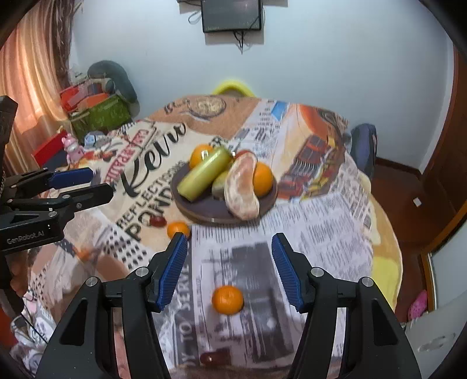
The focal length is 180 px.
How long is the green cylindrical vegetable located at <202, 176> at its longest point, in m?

Approx. 0.106 m.

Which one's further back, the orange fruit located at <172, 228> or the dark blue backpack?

The dark blue backpack.

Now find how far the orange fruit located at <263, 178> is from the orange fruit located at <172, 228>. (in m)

Approx. 0.159 m.

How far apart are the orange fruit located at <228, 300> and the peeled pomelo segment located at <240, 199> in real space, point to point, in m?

Approx. 0.138 m.

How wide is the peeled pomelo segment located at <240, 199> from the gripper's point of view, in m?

Approx. 0.042 m.

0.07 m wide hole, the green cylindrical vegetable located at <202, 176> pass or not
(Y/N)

Y.

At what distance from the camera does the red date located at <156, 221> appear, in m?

Approx. 0.272 m.

